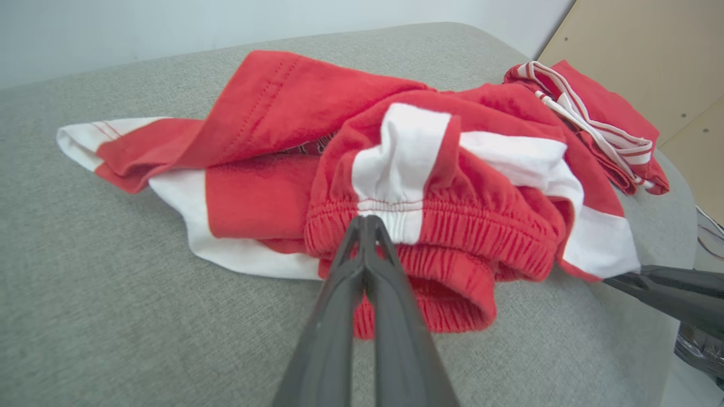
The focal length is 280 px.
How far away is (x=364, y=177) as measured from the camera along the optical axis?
0.303 ft

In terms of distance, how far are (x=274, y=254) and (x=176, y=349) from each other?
51mm

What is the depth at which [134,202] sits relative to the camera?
0.455 feet

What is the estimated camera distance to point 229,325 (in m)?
0.12

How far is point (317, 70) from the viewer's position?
4.97 inches

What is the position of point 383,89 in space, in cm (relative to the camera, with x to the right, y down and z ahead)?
(1.3, -5.4, 13.8)

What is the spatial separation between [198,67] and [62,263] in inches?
7.40

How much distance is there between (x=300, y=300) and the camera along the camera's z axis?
4.99 inches

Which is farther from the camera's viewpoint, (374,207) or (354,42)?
(354,42)

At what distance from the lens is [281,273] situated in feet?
0.41

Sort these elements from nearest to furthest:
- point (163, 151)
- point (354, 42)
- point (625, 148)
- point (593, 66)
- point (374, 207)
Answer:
1. point (374, 207)
2. point (163, 151)
3. point (625, 148)
4. point (354, 42)
5. point (593, 66)

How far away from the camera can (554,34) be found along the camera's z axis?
3.389 feet

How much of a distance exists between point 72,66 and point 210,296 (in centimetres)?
38.2

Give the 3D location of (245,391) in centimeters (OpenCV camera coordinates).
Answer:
(-4.3, 7.5, 10.4)

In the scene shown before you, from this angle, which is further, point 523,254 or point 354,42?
point 354,42

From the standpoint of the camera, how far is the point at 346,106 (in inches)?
5.08

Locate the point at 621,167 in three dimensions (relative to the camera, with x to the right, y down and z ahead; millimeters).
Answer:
(258, -28, 258)

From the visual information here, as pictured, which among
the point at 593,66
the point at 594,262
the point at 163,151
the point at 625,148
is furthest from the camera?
the point at 593,66

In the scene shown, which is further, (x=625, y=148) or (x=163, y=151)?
(x=625, y=148)

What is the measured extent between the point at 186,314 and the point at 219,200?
50 millimetres

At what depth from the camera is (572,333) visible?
0.518 feet

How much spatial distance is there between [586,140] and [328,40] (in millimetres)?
296
